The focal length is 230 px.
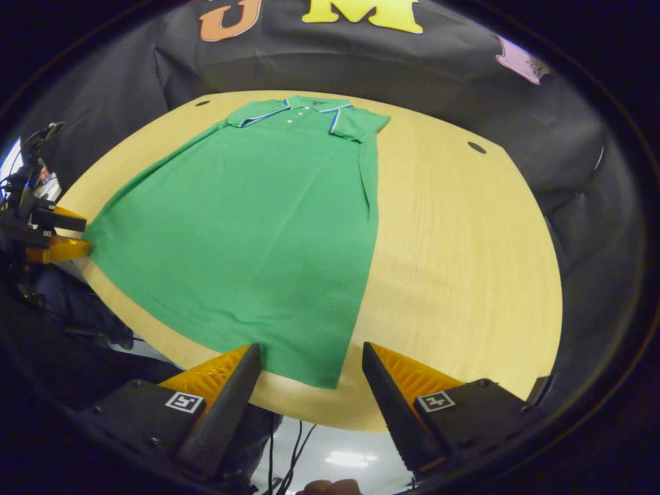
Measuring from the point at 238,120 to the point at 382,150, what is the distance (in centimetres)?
30.4

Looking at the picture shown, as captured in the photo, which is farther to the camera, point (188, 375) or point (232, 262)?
point (232, 262)

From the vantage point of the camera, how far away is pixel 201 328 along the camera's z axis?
0.163m

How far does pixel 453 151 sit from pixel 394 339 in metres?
0.448

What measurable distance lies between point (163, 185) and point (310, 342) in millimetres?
332

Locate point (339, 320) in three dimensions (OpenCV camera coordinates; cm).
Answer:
(0.9, 7.1, 17.9)

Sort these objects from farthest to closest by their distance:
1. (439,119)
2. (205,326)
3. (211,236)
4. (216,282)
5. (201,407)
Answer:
(439,119), (211,236), (216,282), (205,326), (201,407)

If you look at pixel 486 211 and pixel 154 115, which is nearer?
pixel 486 211

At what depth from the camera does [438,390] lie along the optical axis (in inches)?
2.92

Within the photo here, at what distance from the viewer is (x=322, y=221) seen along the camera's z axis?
239mm

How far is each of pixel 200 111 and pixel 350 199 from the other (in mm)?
614

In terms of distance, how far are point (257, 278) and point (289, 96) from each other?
25.00 inches

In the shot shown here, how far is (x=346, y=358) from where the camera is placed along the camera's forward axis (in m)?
0.161

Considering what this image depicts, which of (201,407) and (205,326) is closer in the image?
(201,407)

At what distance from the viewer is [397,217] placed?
0.253 metres

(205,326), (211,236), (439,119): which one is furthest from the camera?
(439,119)

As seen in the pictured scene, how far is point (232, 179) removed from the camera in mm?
271

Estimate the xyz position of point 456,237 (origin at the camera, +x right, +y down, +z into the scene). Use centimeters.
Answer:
(16.0, -1.5, 24.5)

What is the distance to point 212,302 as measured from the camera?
17.8 centimetres

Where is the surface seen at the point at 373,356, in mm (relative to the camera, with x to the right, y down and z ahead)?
(29, 78, 123)

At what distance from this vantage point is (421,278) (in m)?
0.209

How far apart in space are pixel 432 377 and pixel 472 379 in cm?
13.0

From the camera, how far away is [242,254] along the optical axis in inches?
8.22
